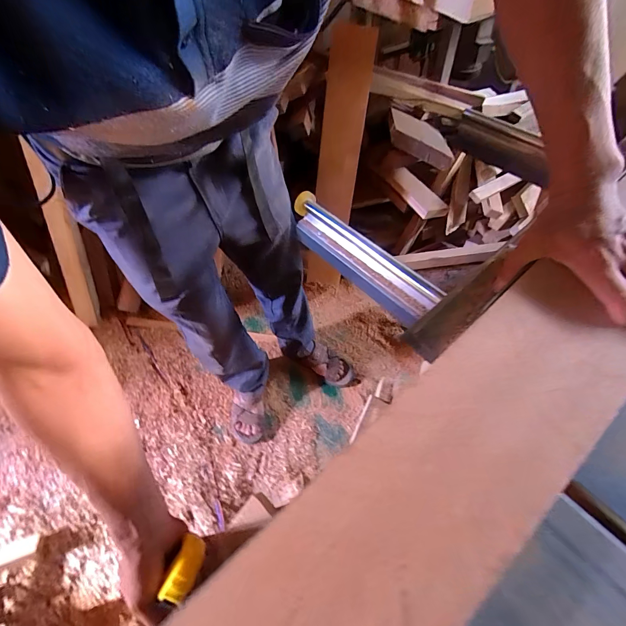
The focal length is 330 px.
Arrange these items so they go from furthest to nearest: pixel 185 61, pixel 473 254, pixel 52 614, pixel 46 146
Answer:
pixel 473 254, pixel 52 614, pixel 46 146, pixel 185 61

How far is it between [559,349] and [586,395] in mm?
42

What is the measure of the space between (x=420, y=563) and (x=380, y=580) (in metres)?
0.028

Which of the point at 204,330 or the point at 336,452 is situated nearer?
the point at 204,330

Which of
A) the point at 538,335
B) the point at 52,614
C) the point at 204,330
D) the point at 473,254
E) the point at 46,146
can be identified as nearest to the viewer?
the point at 538,335

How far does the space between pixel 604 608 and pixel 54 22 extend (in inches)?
19.48

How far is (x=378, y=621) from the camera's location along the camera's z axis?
195 mm

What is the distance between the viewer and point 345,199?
108.0 centimetres

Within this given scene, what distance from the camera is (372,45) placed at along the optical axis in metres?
0.918

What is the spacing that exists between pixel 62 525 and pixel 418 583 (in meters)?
1.059

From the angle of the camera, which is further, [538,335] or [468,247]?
[468,247]

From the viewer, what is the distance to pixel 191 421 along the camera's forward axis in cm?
102.8

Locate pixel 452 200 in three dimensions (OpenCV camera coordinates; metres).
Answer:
(0.511, -0.411, 1.211)

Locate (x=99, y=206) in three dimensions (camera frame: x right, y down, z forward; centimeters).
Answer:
(-30.7, -15.3, 47.7)

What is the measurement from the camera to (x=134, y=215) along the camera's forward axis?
1.619 feet

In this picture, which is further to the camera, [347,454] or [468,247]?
[468,247]

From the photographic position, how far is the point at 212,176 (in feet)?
1.791

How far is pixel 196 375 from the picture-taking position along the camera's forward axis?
111.3 centimetres

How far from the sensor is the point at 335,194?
107.7cm

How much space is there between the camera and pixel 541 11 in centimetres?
28.8

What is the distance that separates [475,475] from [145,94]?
36.1cm

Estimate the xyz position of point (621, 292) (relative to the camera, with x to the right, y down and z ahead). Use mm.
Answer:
(269, -18, 290)

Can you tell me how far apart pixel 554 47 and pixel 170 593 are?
0.683 m
